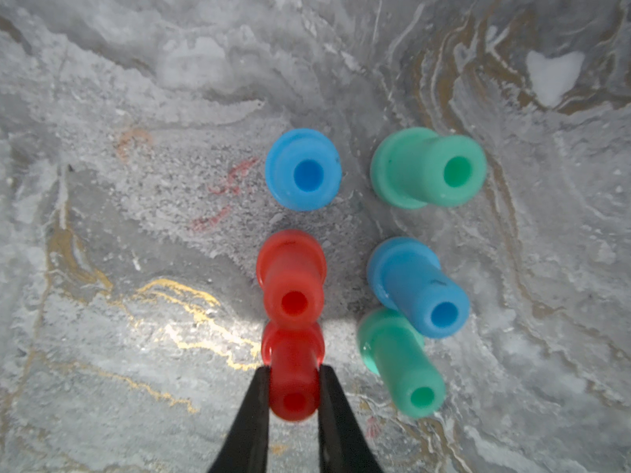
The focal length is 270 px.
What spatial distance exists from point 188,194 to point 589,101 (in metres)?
0.156

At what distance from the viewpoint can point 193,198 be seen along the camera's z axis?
99 mm

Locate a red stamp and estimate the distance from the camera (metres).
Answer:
[294, 393], 0.082 metres

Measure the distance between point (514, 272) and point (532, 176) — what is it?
0.038 metres

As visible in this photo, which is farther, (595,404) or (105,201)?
(595,404)

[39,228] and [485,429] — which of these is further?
[485,429]

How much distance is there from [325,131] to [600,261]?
13.1cm

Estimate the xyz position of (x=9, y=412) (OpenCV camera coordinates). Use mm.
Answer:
(-140, 75, 112)

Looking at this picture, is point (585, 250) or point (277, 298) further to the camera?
point (585, 250)

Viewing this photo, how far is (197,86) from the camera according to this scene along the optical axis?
0.090m

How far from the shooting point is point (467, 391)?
0.444ft

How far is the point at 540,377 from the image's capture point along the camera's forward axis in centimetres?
13.8

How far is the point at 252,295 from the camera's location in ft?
0.365

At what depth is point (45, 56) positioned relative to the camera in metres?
0.082

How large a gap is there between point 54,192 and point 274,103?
88 mm

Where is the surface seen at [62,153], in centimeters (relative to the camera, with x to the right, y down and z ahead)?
(-9.3, -2.8, 9.0)

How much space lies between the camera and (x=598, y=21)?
0.330ft

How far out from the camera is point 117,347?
11.0cm
